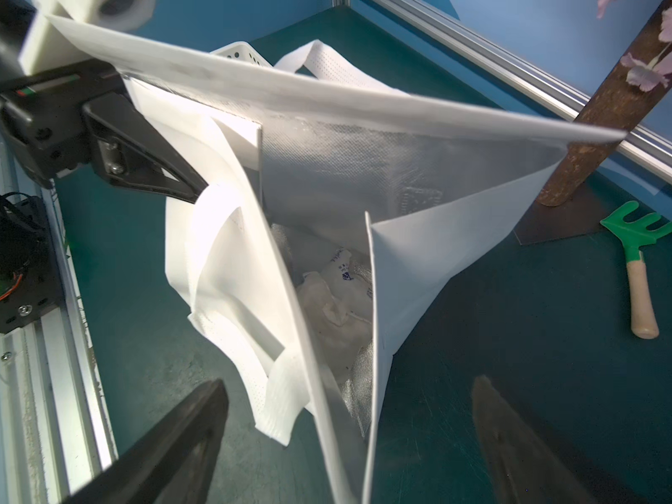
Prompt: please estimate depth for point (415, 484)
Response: Estimated at 11.2 inches.

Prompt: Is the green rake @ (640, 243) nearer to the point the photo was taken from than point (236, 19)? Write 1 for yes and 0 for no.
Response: 1

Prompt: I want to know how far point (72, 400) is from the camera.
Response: The depth is 13.2 inches.

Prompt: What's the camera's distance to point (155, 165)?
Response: 7.5 inches.

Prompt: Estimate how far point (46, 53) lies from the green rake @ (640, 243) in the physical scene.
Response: About 24.7 inches.

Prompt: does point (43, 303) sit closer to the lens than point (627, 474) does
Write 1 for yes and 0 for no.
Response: 0

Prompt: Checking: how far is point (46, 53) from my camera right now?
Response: That's 6.1 inches.

